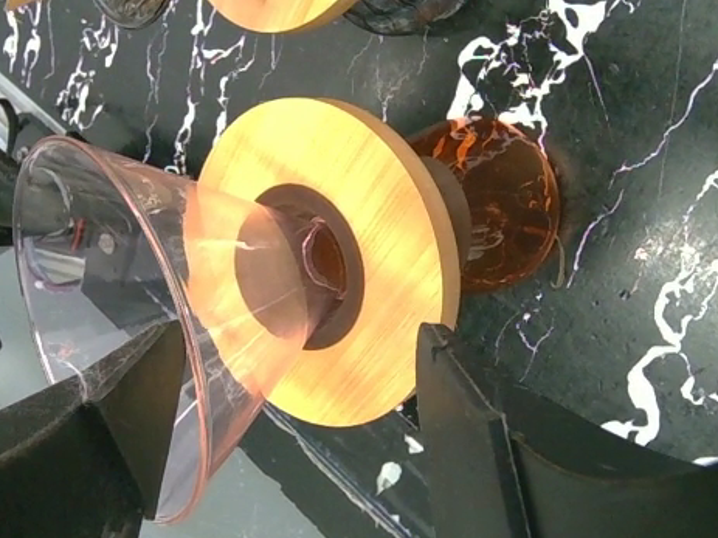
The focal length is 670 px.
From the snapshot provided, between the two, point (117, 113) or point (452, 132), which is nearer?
point (452, 132)

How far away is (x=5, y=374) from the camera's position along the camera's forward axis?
76.9cm

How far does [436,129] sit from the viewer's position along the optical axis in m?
0.36

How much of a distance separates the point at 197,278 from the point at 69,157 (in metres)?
0.06

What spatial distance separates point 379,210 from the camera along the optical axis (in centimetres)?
21.6

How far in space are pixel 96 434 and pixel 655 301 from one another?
0.906 feet

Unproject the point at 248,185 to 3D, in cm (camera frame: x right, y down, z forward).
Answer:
(-4.2, -3.1, 25.0)

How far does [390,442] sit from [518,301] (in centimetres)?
13.5

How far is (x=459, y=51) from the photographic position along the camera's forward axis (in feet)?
1.12

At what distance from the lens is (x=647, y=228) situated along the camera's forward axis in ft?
1.00

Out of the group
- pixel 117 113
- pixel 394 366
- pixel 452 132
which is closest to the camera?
pixel 394 366

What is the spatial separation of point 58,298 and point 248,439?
0.31 metres

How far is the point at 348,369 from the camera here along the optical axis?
0.783ft

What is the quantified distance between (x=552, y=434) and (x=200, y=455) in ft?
0.34

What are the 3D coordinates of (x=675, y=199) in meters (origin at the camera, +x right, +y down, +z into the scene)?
(0.136, -0.030, 0.294)

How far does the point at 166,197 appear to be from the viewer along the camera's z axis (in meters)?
0.17

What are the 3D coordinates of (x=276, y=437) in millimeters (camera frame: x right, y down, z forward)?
(-60, 122, 488)

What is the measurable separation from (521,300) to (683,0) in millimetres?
153

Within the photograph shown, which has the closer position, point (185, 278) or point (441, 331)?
point (441, 331)

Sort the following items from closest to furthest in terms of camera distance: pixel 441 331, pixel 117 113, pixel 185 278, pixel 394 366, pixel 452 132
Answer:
pixel 441 331, pixel 185 278, pixel 394 366, pixel 452 132, pixel 117 113

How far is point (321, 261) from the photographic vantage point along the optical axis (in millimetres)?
234

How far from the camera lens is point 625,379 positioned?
324 mm

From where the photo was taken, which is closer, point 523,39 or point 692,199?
point 692,199
